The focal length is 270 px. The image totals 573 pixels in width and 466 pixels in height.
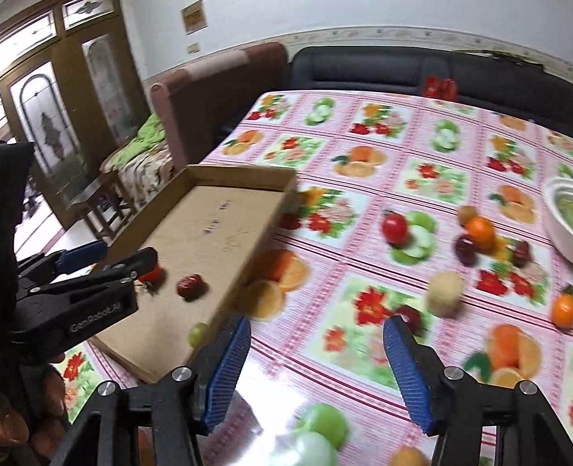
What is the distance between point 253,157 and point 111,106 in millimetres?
3107

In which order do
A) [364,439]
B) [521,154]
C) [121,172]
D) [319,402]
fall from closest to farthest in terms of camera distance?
[364,439] → [319,402] → [521,154] → [121,172]

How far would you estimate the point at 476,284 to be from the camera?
0.715 ft

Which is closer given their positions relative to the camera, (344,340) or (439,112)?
(344,340)

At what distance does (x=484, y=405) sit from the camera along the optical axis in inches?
2.09

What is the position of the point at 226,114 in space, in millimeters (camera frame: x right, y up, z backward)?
(-356, 677, -1447)

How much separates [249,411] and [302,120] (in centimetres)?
49.5

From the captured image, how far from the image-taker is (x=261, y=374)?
0.205m

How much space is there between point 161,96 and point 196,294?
1266 millimetres

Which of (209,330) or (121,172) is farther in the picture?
(121,172)

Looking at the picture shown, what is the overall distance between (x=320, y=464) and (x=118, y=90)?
3.563 m

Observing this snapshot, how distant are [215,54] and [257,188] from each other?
2.303m

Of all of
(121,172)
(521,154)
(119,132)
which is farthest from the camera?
(119,132)

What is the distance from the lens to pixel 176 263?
12.36 inches

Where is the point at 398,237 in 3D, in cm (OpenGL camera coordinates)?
(11.6, -0.4, -26.7)

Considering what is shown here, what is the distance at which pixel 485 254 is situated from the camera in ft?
0.784

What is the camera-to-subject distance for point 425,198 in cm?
32.0

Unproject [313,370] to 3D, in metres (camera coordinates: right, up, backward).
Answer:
(0.020, -0.110, -0.199)

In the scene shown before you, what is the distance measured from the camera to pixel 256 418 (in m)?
0.176

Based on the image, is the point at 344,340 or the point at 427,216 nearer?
the point at 344,340

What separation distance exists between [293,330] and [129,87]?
3.518 m

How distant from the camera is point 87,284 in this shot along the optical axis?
0.123 meters

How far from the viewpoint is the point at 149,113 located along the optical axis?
2924mm
